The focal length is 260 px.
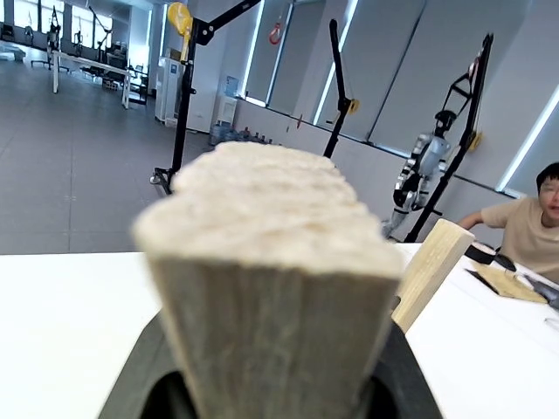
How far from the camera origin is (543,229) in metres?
1.112

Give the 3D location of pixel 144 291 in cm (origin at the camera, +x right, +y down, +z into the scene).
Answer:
(-19.2, 9.1, 37.6)

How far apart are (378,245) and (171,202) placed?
0.038 metres

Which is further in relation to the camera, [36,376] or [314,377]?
[36,376]

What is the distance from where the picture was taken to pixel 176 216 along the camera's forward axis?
0.148ft

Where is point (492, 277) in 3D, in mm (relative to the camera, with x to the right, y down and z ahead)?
(642, 149, 802)

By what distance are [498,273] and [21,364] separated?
43.75 inches

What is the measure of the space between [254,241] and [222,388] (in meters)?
0.029

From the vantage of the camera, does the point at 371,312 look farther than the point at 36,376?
No

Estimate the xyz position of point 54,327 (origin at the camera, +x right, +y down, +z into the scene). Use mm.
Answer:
(-250, 111, 293)

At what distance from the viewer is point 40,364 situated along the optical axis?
256 millimetres

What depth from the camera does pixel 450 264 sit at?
0.860 ft

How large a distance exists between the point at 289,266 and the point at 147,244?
0.88 inches

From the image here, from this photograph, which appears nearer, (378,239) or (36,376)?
(378,239)

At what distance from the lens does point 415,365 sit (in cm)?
5.7

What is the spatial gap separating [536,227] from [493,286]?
650 millimetres

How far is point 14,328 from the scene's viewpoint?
277 mm

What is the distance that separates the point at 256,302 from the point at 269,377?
0.054 ft

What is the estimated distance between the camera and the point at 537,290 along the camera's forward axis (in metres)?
0.841

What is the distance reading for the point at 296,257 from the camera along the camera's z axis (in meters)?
0.042

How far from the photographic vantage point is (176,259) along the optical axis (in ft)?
0.132
